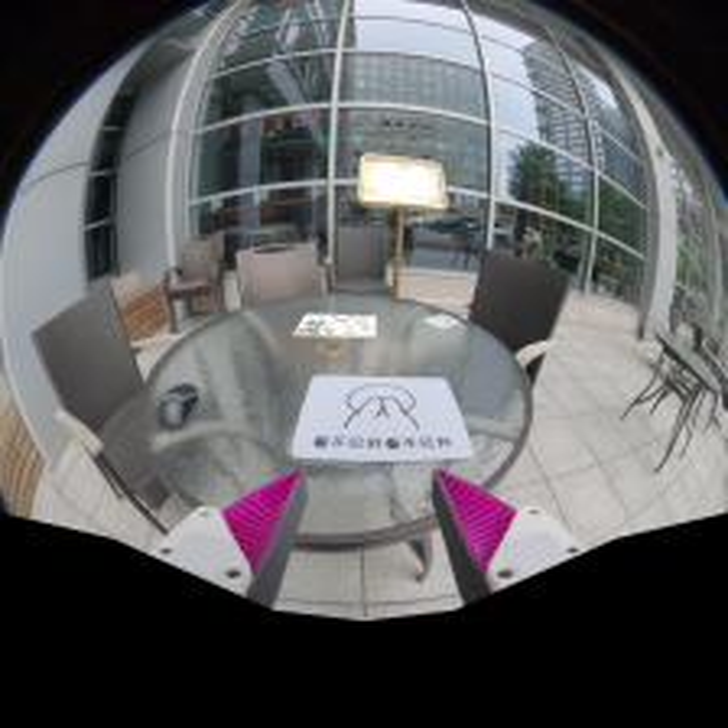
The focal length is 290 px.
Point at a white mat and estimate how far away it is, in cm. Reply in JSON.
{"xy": [385, 404], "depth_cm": 48.6}
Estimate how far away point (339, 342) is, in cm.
69.5
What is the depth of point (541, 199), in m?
2.506
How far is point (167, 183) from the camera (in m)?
2.047
